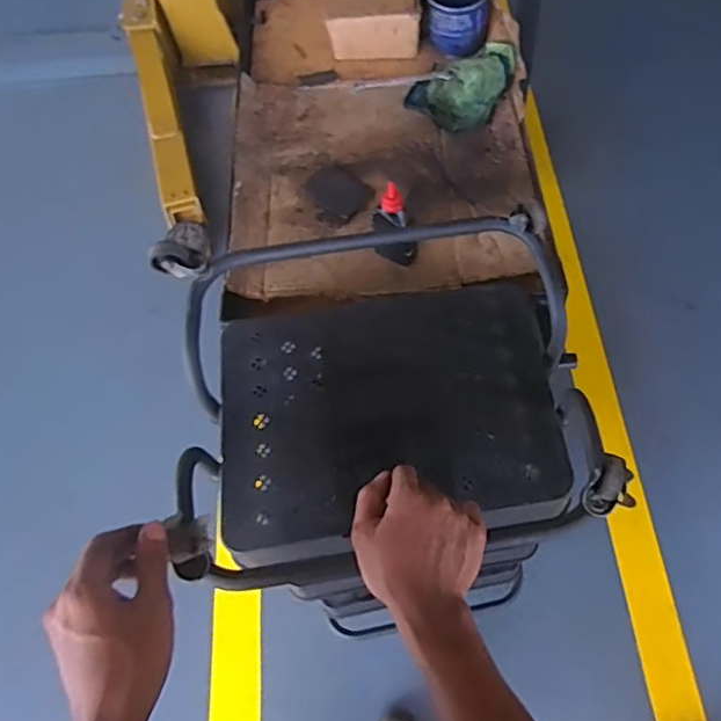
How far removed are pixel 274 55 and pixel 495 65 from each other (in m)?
0.407

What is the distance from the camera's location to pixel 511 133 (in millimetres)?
973

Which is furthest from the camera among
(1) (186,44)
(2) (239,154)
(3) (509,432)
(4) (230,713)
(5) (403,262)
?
(1) (186,44)

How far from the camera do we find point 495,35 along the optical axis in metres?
1.085

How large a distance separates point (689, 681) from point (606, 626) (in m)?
0.195

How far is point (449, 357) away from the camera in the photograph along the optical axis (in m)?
0.725

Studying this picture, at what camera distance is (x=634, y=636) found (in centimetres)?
137.2

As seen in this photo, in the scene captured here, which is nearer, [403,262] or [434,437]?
[434,437]

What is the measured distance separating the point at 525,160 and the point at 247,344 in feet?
1.688

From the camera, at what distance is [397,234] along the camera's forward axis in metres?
0.744

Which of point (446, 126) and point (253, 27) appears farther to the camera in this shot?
point (253, 27)

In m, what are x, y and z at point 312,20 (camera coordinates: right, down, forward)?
(-0.084, -0.628, 1.172)

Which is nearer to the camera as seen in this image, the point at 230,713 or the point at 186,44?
the point at 230,713

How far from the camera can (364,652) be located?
1.398 meters

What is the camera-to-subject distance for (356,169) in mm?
992

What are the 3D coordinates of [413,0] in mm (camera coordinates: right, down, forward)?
(93, -616, 1065)

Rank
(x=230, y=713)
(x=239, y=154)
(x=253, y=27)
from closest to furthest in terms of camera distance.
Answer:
(x=239, y=154) < (x=253, y=27) < (x=230, y=713)

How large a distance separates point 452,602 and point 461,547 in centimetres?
4.5

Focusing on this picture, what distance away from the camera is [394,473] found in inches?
23.31

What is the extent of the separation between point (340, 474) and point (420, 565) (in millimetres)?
177

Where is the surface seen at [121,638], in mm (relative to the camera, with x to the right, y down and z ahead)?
(-160, 189, 475)

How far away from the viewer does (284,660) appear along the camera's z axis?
1.438 m

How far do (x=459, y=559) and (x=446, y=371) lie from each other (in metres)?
0.230
